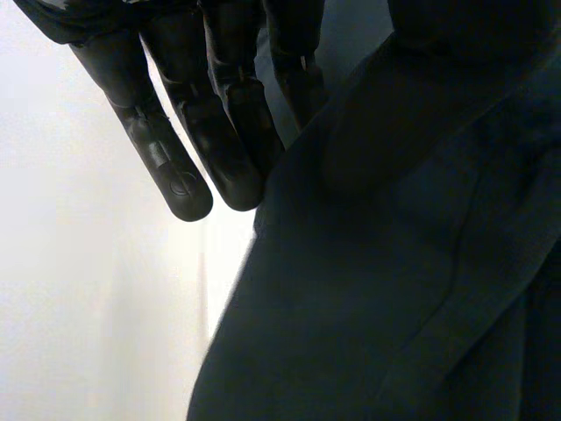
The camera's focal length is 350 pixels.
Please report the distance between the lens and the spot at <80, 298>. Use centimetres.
40.4cm
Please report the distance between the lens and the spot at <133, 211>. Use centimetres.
43.2cm
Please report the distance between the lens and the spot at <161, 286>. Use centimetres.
40.3cm
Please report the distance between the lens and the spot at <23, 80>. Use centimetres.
44.0cm
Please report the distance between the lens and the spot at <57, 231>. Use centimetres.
41.8cm
